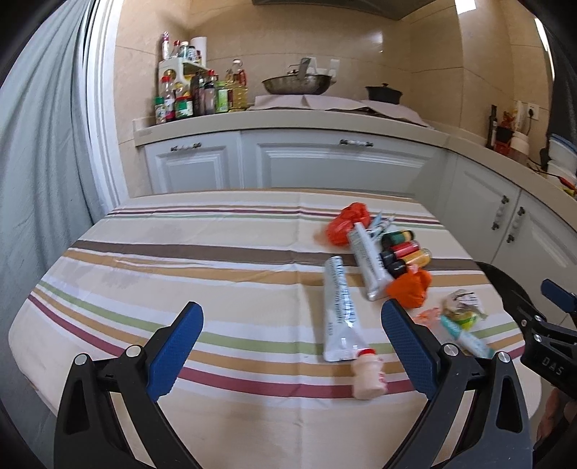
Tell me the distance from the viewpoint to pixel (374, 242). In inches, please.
12 in.
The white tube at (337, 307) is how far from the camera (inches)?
It's 8 in away.
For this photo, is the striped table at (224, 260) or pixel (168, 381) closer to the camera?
It's pixel (168, 381).
